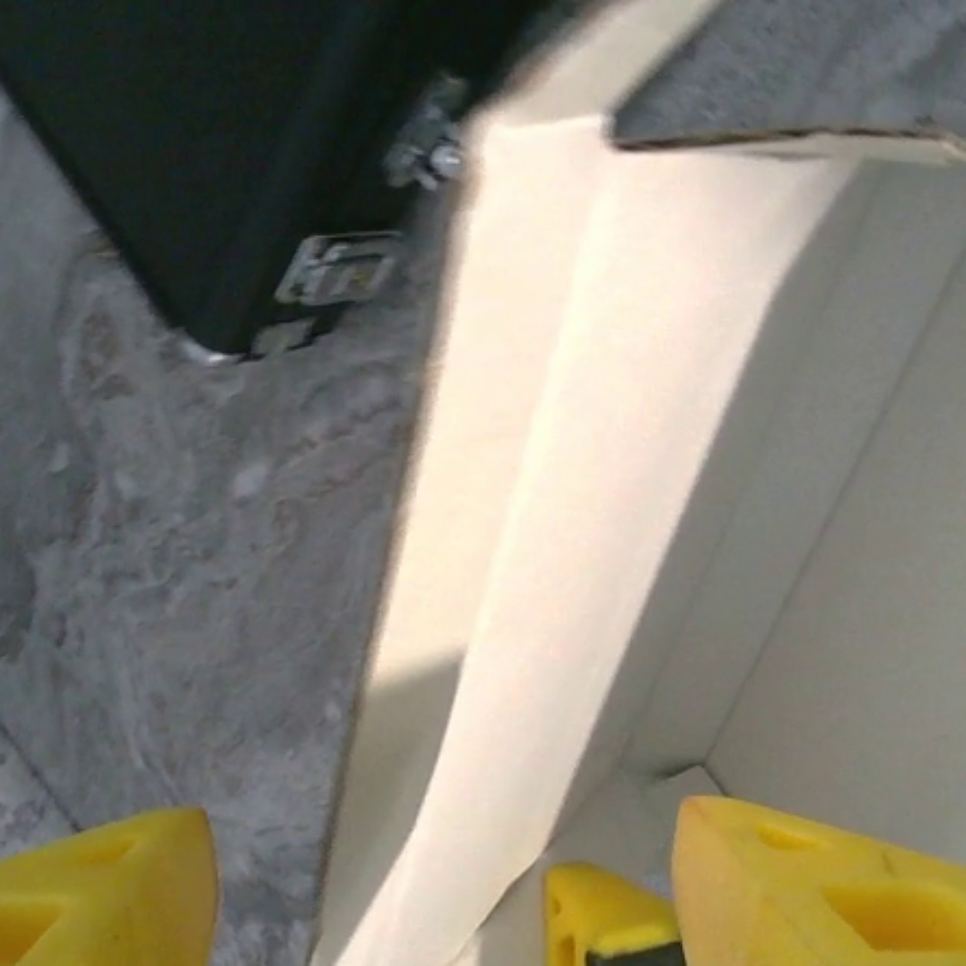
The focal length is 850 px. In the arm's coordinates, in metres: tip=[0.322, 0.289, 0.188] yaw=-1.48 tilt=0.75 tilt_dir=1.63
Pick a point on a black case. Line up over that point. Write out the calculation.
Black case: pixel (223, 131)
Where the gripper would land: (909, 454)
Offset right in the picture ≈ -0.167 m
Offset up in the picture ≈ 0.076 m
Picture right, in the arm's axes = (cos(yaw), sin(yaw)) = (cos(-1.48), sin(-1.48)) = (0.091, -0.996)
Picture up, in the arm's axes = (-sin(yaw), cos(yaw)) = (0.996, 0.091)
Move = offset right × picture right + offset up × picture up = -0.167 × (0.091, -0.996) + 0.076 × (0.996, 0.091) = (0.060, 0.173) m
New position = tip + move = (0.322, 0.289) + (0.060, 0.173) = (0.382, 0.462) m
Distance to move = √(0.060² + 0.173²) = 0.183 m
Lined up before the move (within 0.02 m)? 0.183 ≥ 0.02, so no
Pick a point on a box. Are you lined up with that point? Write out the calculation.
Box: pixel (766, 522)
Where the gripper would land: (909, 454)
Offset right in the picture ≈ -0.032 m
Offset up in the picture ≈ -0.026 m
Picture right, in the arm's axes = (cos(yaw), sin(yaw)) = (cos(-1.48), sin(-1.48)) = (0.091, -0.996)
Picture up, in the arm's axes = (-sin(yaw), cos(yaw)) = (0.996, 0.091)
Move = offset right × picture right + offset up × picture up = -0.032 × (0.091, -0.996) + (-0.026) × (0.996, 0.091) = (-0.029, 0.030) m
New position = tip + move = (0.322, 0.289) + (-0.029, 0.030) = (0.293, 0.319) m
Distance to move = √((-0.029)² + 0.030²) = 0.042 m
Lined up (within 0.02 m)? 0.042 ≥ 0.02, so no
